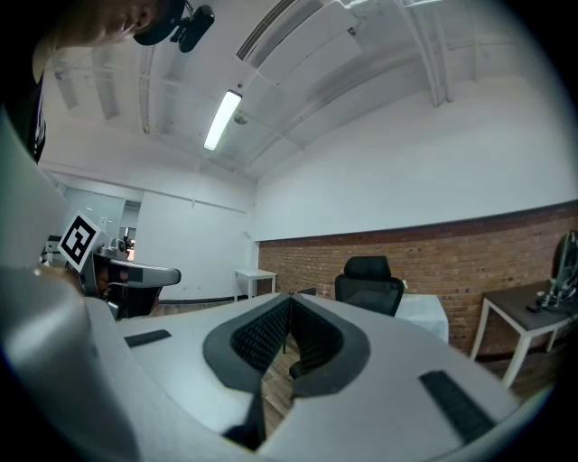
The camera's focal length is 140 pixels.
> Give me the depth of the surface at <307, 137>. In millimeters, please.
Approx. 2046 mm.
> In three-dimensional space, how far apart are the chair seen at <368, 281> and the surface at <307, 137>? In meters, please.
Approx. 2.264 m.
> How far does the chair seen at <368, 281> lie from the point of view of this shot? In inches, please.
Approx. 33.4 in.
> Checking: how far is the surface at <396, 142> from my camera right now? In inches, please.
Approx. 44.4 in.
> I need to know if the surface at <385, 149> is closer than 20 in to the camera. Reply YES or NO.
NO.
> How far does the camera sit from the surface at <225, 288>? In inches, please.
Approx. 103.6 in.
